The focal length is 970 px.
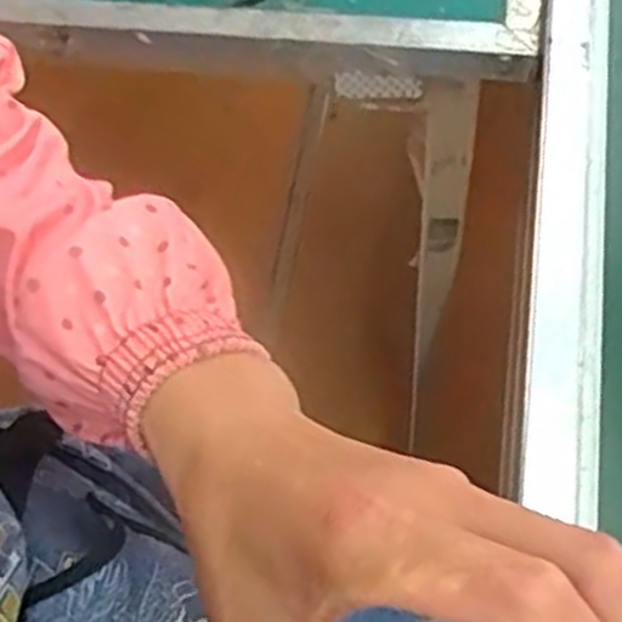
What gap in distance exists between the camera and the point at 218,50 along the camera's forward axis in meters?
0.554

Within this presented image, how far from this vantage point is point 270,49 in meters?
0.542

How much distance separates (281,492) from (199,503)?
33mm

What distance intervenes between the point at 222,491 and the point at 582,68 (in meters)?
0.308

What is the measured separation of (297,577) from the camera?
25.0cm

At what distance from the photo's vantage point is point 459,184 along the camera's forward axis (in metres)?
0.640

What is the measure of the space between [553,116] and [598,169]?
1.32 inches

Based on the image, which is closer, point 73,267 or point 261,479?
point 261,479

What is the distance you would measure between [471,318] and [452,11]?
0.241 meters

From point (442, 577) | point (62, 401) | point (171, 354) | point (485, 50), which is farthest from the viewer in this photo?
point (485, 50)

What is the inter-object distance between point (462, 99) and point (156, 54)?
177 mm

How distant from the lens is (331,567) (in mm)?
237

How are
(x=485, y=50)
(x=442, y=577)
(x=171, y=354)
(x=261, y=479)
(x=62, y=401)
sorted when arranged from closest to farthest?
(x=442, y=577) < (x=261, y=479) < (x=171, y=354) < (x=62, y=401) < (x=485, y=50)

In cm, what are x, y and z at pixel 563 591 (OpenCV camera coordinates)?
(5.8, 6.4, 21.6)

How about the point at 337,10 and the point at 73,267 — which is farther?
the point at 337,10

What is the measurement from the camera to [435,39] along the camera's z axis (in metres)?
0.524

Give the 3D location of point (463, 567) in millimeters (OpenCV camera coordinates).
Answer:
(35, 60, 220)

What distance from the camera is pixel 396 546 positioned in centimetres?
22.8

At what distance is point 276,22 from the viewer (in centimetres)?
53.4

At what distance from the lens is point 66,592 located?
39.4 centimetres

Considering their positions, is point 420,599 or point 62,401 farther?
point 62,401

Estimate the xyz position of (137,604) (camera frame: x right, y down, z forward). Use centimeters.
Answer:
(-7.6, 13.0, 41.9)

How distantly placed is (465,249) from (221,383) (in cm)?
41.1
